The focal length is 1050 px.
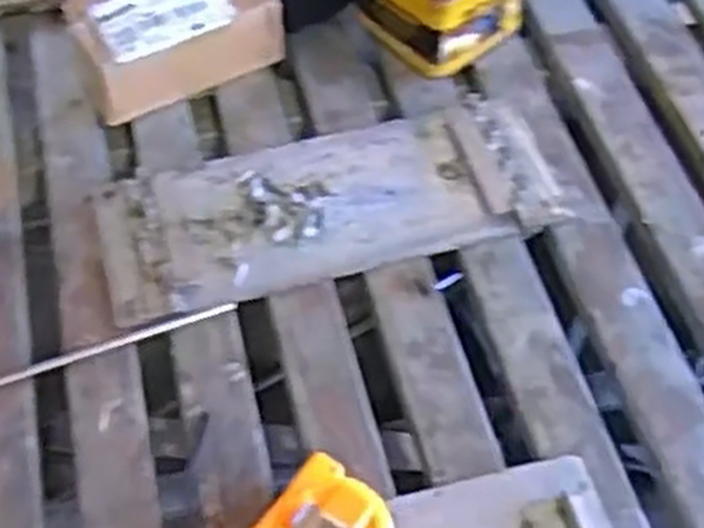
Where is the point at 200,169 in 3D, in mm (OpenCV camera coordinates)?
(-123, -77, 843)

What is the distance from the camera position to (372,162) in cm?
83.9

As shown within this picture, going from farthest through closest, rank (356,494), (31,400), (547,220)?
(547,220) → (31,400) → (356,494)

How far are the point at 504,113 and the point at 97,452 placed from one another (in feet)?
1.364

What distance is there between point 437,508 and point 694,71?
1.518 ft

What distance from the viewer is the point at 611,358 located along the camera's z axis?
0.752 meters

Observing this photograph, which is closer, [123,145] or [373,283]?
[373,283]

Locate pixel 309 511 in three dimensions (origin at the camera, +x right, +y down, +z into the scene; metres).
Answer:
(-0.026, 0.149, 0.636)

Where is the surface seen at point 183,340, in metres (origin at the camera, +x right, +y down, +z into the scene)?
(-0.122, 0.055, 0.761)

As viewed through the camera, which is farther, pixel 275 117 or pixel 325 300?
pixel 275 117

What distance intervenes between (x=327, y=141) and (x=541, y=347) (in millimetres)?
245

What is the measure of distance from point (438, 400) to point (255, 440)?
0.128 meters

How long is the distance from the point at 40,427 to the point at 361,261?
259 millimetres

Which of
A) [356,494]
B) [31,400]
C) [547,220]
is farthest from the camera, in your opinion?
[547,220]

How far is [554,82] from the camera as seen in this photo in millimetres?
942

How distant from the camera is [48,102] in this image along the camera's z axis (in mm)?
880

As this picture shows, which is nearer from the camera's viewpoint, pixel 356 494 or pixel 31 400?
pixel 356 494

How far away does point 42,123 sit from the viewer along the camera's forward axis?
87.1cm

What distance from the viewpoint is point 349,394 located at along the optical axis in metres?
0.729

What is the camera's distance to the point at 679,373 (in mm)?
741

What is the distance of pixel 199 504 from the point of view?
0.690m

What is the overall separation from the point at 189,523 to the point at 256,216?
0.777ft

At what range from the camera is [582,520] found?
670 mm
